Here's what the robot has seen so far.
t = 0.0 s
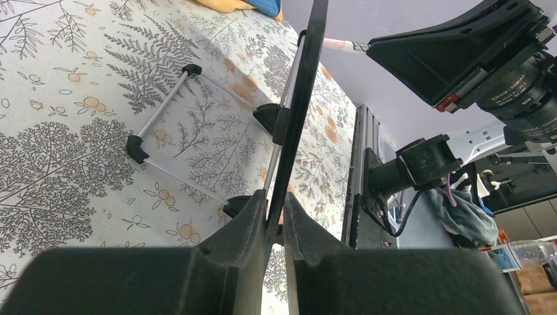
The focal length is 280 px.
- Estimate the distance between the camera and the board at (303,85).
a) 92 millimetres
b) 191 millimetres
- a) 92 millimetres
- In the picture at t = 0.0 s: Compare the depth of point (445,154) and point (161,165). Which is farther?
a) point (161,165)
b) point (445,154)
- b) point (445,154)
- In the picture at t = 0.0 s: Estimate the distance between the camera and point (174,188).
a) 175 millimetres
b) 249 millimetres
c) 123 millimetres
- b) 249 millimetres
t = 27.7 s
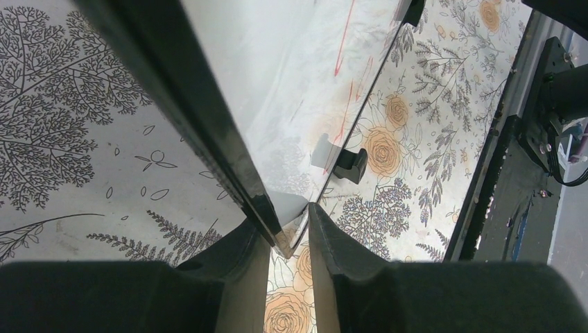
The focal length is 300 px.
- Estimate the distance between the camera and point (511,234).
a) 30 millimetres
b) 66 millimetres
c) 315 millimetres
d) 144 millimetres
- c) 315 millimetres
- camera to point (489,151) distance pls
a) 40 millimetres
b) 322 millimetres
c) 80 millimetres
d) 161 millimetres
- b) 322 millimetres
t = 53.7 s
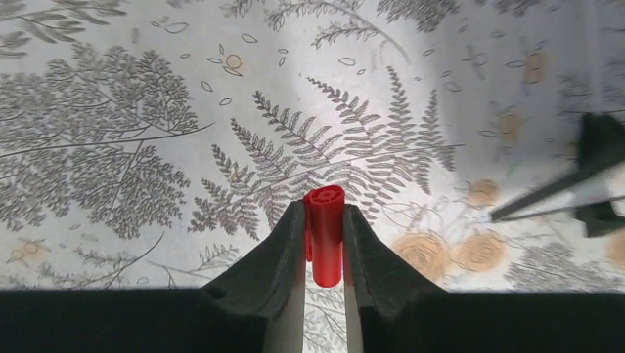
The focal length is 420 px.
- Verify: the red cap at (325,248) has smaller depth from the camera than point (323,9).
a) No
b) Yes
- b) Yes
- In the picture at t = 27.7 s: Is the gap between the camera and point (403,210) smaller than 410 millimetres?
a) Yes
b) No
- a) Yes
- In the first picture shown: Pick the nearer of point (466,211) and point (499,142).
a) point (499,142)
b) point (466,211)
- a) point (499,142)
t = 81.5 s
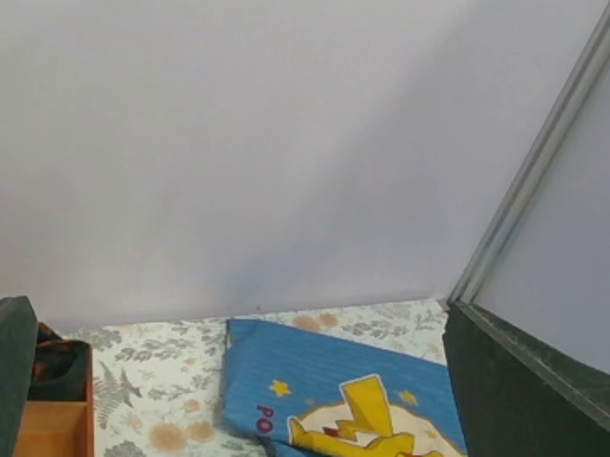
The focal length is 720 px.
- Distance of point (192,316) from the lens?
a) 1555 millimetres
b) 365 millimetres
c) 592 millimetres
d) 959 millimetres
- d) 959 millimetres
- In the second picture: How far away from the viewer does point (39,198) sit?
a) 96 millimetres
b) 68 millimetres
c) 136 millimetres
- c) 136 millimetres
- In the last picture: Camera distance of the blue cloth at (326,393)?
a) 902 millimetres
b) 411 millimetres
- a) 902 millimetres
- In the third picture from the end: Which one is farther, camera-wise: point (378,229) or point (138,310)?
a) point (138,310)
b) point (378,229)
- b) point (378,229)
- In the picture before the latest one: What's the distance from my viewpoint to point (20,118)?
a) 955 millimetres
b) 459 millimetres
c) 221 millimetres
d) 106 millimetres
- c) 221 millimetres
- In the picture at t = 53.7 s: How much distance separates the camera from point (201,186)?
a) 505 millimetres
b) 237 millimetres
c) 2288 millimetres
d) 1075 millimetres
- b) 237 millimetres
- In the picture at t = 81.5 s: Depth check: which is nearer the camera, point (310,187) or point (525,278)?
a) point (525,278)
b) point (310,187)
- b) point (310,187)
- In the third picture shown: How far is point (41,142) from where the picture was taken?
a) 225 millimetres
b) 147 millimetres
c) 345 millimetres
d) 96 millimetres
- a) 225 millimetres
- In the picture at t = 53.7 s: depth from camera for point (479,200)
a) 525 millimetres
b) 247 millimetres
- b) 247 millimetres
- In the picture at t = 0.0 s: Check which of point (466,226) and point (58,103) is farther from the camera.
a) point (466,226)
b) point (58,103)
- a) point (466,226)
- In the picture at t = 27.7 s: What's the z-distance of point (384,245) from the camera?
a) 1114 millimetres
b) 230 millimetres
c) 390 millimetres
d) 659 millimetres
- b) 230 millimetres
